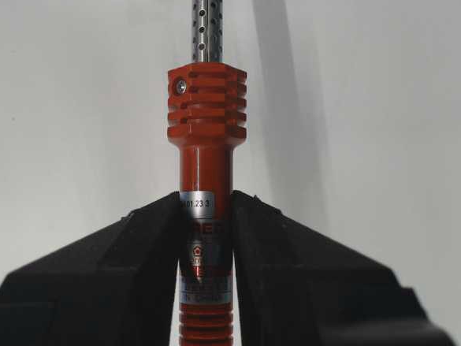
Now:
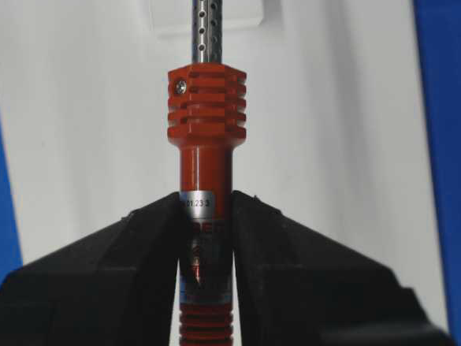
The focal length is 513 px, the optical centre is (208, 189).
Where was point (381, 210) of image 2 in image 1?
[419, 213]
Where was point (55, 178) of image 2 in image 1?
[15, 175]
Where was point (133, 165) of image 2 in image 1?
[113, 158]
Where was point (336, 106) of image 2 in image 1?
[372, 83]
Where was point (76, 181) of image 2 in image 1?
[41, 179]
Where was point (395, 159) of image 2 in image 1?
[442, 150]
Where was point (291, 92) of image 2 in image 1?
[314, 65]
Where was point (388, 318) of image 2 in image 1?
on the gripper
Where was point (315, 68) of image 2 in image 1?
[347, 32]
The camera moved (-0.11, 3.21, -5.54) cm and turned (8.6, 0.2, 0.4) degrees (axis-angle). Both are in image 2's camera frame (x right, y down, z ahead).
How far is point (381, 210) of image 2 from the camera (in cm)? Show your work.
In image 1: (419, 213)
Lens distortion: small
Corrected for the turn = (419, 213) rotated by (-8.6, -0.2, -0.4) degrees = (421, 290)
Parallax in y = 290 - 210 = 80 px
Pixels from centre = 290 - 189 = 101 px
Depth = (focal length * move down - pixels from centre * move ahead) / parallax = (513 * 3.21 - 101 * (-5.54)) / 80 = (1646.73 - (-559.54)) / 80 = 2206.27 / 80 = 27.6 cm
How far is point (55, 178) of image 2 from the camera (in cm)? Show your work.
In image 1: (15, 175)
Lens distortion: small
Corrected for the turn = (15, 175) rotated by (-8.6, -0.2, -0.4) degrees = (12, 254)
Parallax in y = 254 - 178 = 76 px
Pixels from centre = 254 - 189 = 65 px
Depth = (focal length * move down - pixels from centre * move ahead) / parallax = (513 * 3.21 - 65 * (-5.54)) / 76 = (1646.73 - (-360.1)) / 76 = 2006.83 / 76 = 26.4 cm
